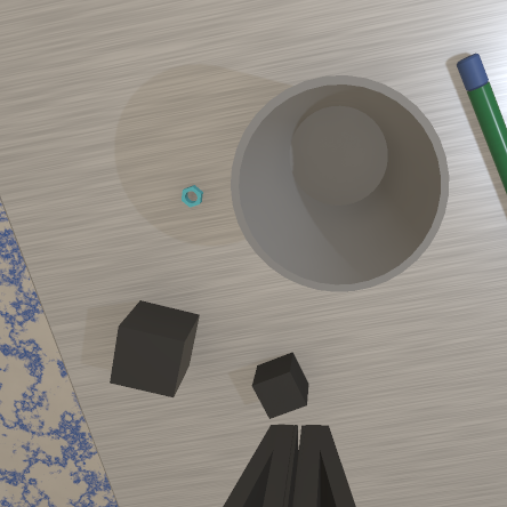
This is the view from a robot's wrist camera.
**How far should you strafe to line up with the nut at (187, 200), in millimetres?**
72 mm to the left.

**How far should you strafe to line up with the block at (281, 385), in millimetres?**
24 mm to the left.

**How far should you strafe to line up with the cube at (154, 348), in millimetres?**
87 mm to the left.

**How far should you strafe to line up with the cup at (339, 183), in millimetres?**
7 mm to the right.

